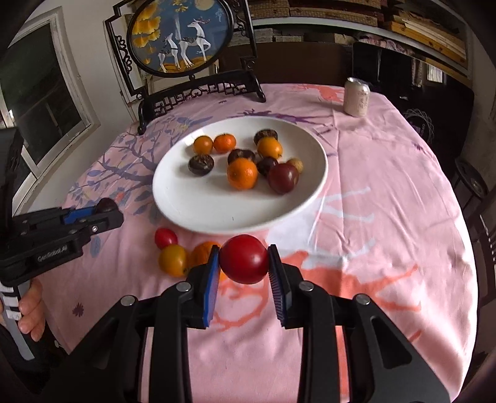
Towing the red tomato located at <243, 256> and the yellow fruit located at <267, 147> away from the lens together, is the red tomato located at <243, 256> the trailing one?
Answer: Yes.
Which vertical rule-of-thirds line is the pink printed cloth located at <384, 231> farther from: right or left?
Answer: Left.
